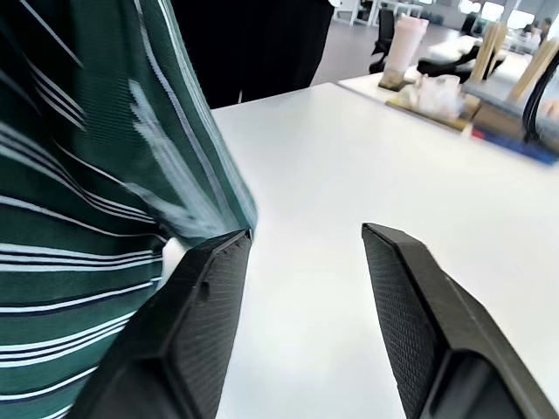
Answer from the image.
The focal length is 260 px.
In the real scene, the spot at [418, 400] and the spot at [183, 286] are separated by 2.4 inches, point to point.
The z-distance from the camera to the spot at [412, 284] is 2.5 inches.
Measured from the camera, the spot at [404, 317] is 2.6 inches away.
